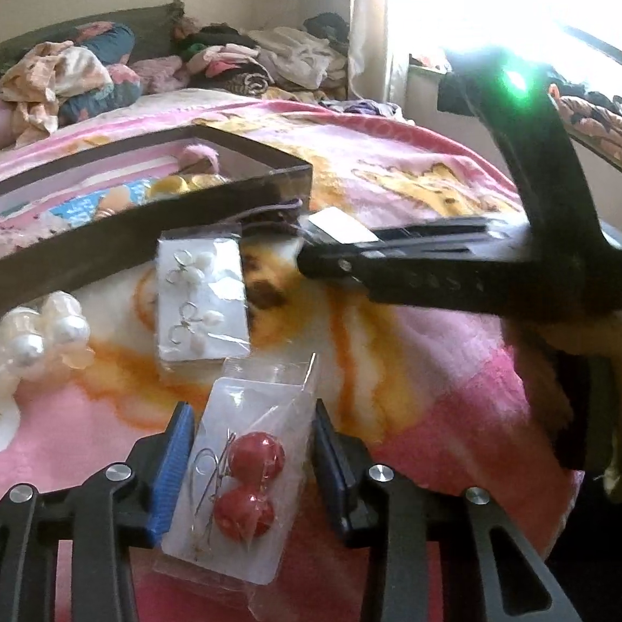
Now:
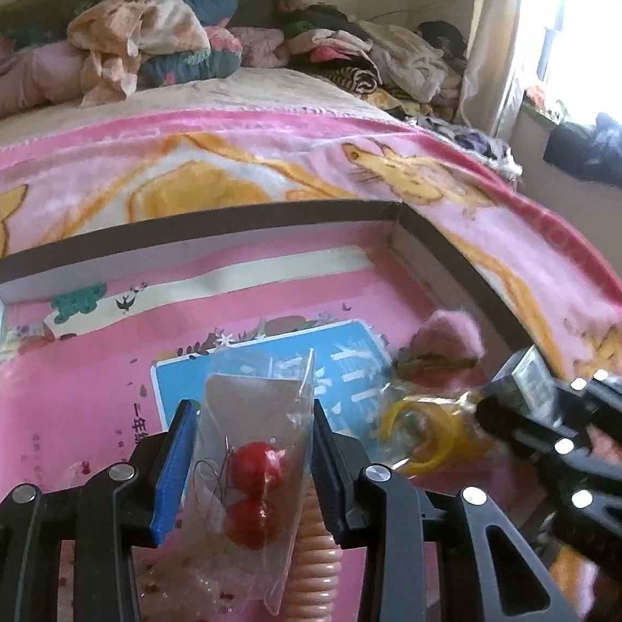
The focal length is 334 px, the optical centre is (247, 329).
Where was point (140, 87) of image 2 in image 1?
[61, 125]
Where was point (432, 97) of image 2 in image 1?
[321, 82]
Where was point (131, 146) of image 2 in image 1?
[47, 153]
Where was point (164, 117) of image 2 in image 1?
[74, 135]
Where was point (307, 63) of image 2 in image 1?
[205, 79]
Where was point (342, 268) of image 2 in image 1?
[155, 164]
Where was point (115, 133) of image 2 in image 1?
[39, 150]
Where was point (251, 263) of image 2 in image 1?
[102, 173]
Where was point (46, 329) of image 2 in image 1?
out of view
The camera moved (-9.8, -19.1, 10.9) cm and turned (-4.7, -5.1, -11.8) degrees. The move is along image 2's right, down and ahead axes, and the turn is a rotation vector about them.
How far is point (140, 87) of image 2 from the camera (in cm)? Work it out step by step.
In image 1: (61, 125)
Lens distortion: too large to triangulate
Depth ≈ 72.9 cm
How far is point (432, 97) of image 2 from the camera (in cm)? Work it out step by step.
In image 1: (321, 82)
Lens distortion: too large to triangulate
Depth ≈ 109.1 cm
